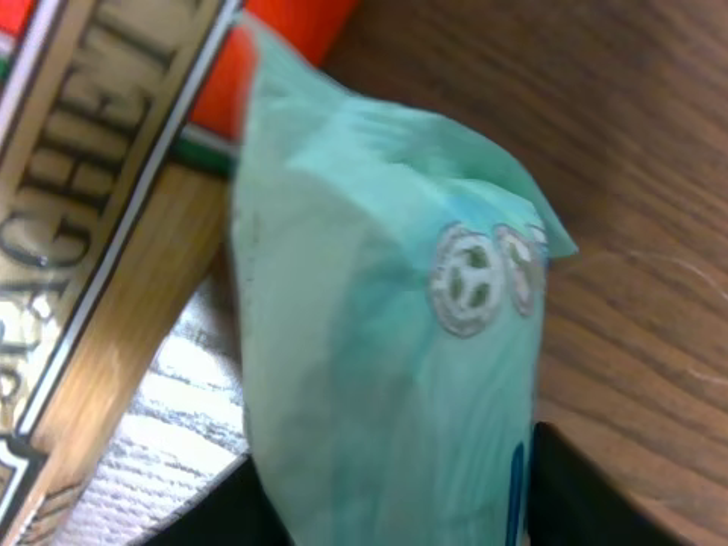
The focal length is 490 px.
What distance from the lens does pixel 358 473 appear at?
0.066m

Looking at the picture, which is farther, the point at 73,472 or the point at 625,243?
the point at 625,243

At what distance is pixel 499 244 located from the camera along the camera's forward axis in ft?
0.226

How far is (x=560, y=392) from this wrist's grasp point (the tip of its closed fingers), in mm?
51

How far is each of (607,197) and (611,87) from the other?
24 mm

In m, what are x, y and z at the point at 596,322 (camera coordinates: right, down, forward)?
(0.059, 0.012, 0.118)

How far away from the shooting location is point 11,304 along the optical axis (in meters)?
0.068

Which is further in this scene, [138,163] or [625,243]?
[625,243]

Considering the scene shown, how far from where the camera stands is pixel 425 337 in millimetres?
64

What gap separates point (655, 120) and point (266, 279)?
0.093 meters

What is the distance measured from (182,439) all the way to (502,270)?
0.086 meters

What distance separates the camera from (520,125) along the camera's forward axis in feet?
0.334

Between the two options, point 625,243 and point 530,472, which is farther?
point 625,243

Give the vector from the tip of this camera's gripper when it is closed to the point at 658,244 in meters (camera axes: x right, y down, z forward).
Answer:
(0.063, -0.041, 0.018)

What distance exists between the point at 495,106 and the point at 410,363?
0.062 m

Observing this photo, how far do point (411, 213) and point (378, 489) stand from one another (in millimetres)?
37

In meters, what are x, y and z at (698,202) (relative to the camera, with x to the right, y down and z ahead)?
(0.081, -0.017, 0.110)

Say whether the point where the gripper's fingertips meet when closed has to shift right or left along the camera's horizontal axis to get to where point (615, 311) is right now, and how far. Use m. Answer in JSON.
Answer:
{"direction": "right", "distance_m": 0.054}

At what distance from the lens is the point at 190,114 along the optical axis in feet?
0.209

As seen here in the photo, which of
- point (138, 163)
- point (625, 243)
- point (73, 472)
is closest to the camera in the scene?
point (138, 163)

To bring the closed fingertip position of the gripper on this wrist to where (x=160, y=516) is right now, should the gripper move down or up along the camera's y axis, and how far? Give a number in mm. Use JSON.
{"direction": "down", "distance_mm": 24}

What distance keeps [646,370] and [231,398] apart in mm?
106

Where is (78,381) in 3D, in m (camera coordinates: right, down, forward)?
(-0.042, 0.016, 0.078)

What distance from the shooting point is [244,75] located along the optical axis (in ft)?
0.215

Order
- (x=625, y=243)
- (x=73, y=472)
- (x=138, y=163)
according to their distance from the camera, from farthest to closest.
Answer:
(x=625, y=243)
(x=73, y=472)
(x=138, y=163)

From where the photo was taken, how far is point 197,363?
0.111m

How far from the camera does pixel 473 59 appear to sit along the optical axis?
97mm
